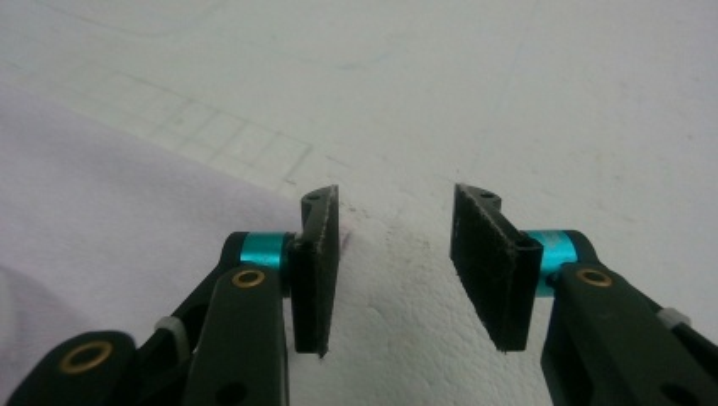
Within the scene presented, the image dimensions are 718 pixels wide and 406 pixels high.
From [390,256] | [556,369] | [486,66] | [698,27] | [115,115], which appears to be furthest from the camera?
[698,27]

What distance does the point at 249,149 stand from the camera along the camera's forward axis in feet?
0.597

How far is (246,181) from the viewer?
0.171 meters

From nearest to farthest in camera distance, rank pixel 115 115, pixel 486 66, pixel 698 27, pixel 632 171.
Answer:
pixel 632 171
pixel 115 115
pixel 486 66
pixel 698 27

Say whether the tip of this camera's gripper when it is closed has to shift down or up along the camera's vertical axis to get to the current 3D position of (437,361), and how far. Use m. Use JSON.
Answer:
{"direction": "down", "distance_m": 0.048}

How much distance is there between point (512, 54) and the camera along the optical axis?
22.7 centimetres

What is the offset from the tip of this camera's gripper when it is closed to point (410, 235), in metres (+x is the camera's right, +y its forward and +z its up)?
(0.013, 0.042, -0.008)

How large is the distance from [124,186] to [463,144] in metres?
0.163

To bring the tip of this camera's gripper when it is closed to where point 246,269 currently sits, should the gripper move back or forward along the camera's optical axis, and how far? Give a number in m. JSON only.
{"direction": "back", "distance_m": 0.041}

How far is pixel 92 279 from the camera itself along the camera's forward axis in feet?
0.470

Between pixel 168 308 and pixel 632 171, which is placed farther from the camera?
pixel 632 171

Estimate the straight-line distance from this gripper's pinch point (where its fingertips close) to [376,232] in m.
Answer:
0.043

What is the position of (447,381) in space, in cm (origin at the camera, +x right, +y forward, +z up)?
(3.0, 12.3, -6.0)

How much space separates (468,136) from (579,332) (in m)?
0.140

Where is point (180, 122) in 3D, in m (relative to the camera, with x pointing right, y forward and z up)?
(-0.094, 0.193, 0.042)

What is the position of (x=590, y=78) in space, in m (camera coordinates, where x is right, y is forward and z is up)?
(0.135, 0.214, 0.072)

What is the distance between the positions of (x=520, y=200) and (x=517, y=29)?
143mm

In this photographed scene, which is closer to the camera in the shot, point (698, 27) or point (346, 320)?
point (346, 320)

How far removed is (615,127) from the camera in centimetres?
19.1

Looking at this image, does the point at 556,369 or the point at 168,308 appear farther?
the point at 168,308

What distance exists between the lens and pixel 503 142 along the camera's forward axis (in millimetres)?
185

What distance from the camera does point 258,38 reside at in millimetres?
238

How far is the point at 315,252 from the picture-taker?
7.3 centimetres

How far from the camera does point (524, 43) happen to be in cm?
23.4

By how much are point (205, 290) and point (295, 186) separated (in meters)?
0.101

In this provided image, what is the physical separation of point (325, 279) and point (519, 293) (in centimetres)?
4.0

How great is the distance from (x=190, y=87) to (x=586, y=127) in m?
0.218
